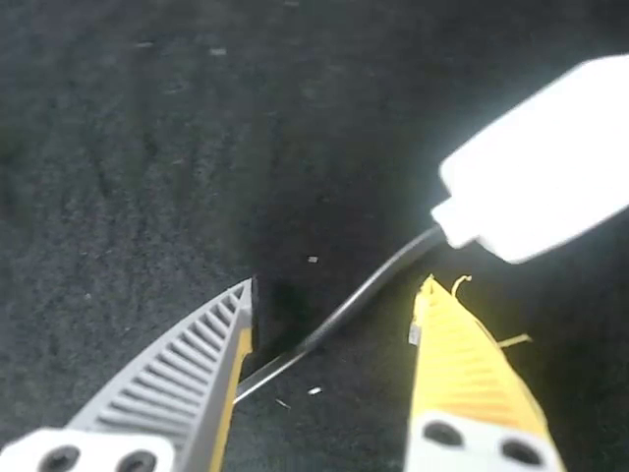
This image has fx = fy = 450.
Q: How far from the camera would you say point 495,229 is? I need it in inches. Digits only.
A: 4.5
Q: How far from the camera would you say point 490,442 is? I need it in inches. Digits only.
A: 2.9
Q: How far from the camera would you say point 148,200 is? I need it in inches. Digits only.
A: 5.1
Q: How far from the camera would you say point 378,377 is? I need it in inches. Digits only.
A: 5.4
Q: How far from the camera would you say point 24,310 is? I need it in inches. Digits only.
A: 5.2
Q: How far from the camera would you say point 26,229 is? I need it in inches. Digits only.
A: 5.1
